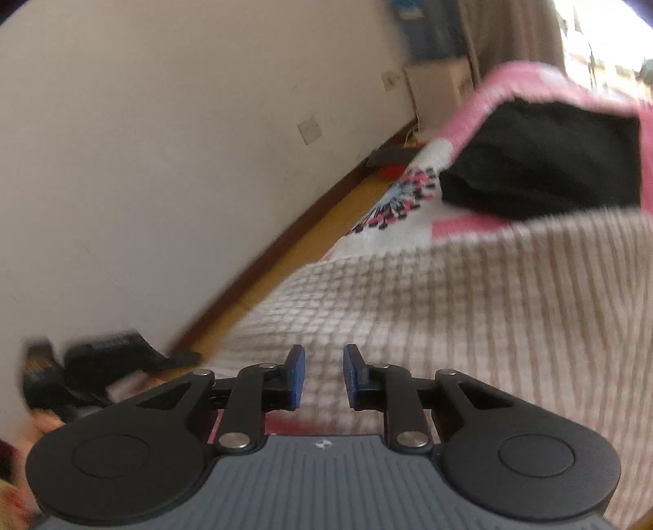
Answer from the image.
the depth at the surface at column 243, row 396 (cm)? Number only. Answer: 8
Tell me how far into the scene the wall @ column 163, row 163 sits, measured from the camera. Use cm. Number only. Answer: 71
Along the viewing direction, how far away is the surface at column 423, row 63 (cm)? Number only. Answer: 106
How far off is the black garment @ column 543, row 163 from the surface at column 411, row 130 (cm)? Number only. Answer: 126
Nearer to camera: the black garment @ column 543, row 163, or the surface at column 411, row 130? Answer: black garment @ column 543, row 163
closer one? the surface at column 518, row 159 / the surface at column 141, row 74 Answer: surface at column 518, row 159
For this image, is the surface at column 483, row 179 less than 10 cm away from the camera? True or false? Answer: False
